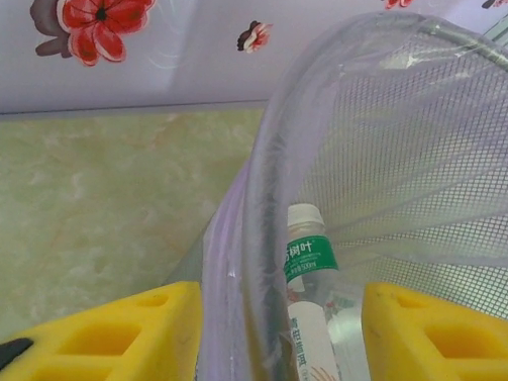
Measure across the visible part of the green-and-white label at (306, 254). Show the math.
Physical size ~ 2.6 cm
Opposite edges: (302, 237), (311, 270)
Size in pixels = sqrt((311 - 302)**2 + (270 - 237)**2) = 34 px
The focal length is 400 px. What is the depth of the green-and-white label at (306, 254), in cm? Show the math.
Depth = focal length * physical size / size in pixels = 400 * 2.6 / 34 = 30.6 cm
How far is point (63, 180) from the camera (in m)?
0.345
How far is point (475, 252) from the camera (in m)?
0.277
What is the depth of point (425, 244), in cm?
30.3
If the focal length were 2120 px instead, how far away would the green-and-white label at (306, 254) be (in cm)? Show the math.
Depth = focal length * physical size / size in pixels = 2120 * 2.6 / 34 = 162.1 cm
